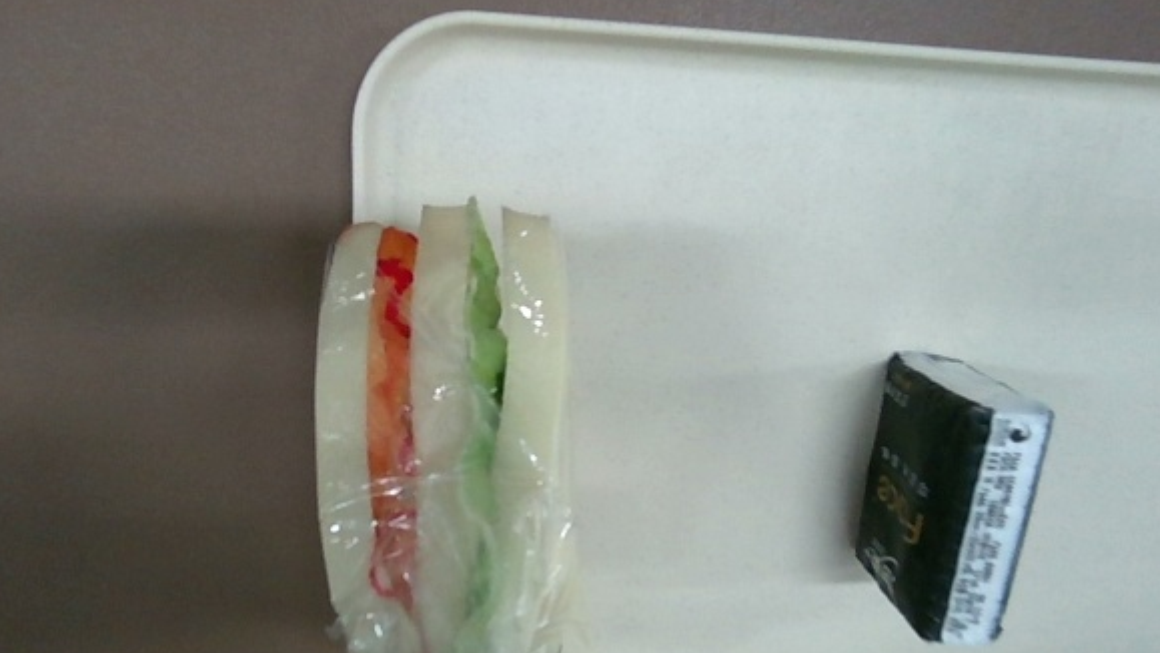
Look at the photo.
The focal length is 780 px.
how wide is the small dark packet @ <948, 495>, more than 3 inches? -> No.
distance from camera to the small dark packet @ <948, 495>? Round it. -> 9 inches.
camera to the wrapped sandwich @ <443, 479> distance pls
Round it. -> 5 inches.
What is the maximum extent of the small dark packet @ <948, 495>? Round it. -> 3 inches.
